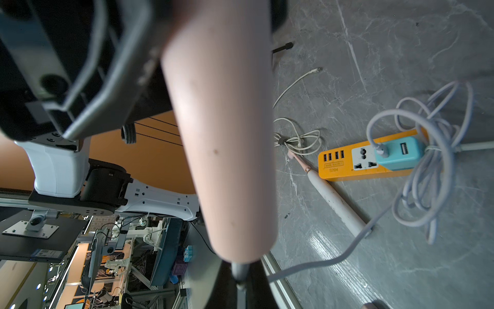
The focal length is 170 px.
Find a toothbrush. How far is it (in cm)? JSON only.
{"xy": [350, 219], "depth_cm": 27.2}
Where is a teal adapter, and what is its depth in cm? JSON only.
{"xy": [405, 148], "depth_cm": 19.6}
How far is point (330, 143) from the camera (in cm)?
35.6
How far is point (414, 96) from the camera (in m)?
0.259
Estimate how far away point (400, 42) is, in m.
0.291
